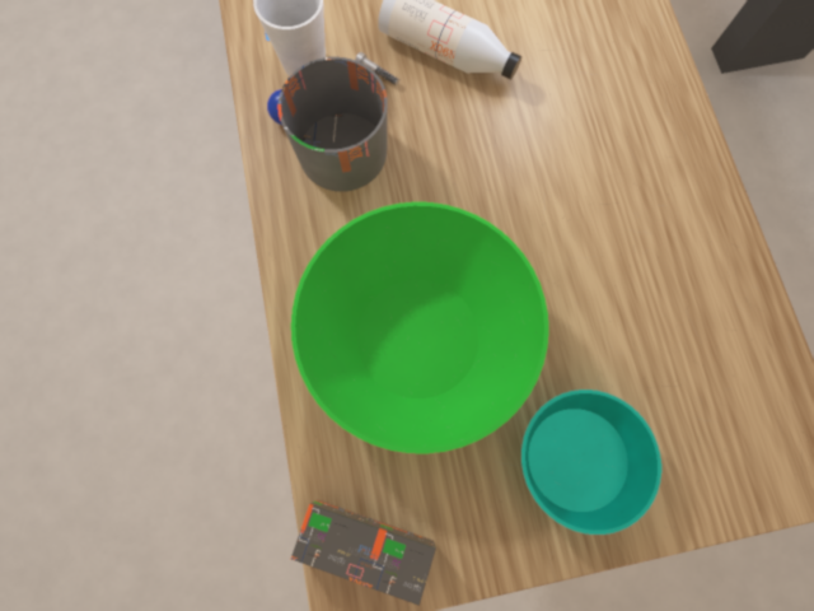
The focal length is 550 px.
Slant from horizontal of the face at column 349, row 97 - 88 degrees
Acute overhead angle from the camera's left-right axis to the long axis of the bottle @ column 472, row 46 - 29 degrees
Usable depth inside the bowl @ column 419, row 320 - 8.5 centimetres
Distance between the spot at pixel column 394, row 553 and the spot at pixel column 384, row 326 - 23.5 centimetres
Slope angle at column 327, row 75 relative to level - 88 degrees
